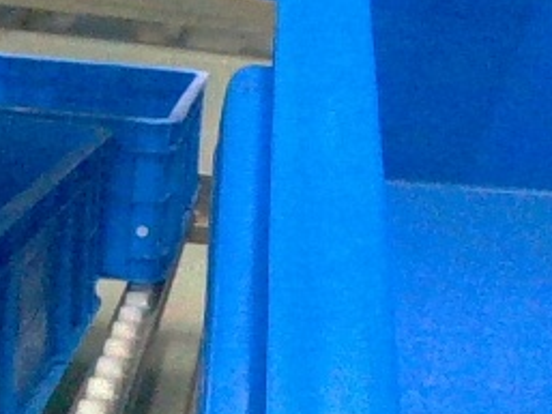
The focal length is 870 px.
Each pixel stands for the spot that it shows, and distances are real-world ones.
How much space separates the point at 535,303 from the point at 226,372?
20.3 cm

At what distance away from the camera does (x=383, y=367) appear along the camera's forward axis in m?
0.098

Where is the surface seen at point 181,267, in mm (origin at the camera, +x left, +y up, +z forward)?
(104, -67, 952)

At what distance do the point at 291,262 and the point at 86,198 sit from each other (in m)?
0.628

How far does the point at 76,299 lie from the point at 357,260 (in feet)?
2.093

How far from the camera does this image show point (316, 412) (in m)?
0.093

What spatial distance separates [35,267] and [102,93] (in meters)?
0.636

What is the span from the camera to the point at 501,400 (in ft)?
0.892

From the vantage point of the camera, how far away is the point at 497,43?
0.907ft

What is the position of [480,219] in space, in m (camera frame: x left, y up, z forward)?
(-0.073, -0.005, 0.315)

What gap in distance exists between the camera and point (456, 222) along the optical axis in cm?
31.3

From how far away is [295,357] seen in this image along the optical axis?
0.098 meters

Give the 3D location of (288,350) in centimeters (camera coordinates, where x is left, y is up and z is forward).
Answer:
(-0.1, -1.7, 9.9)

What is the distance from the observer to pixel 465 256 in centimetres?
30.4

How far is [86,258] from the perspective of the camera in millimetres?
732

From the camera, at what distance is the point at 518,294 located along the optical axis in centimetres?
29.6

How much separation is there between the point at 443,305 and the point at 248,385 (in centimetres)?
18.9
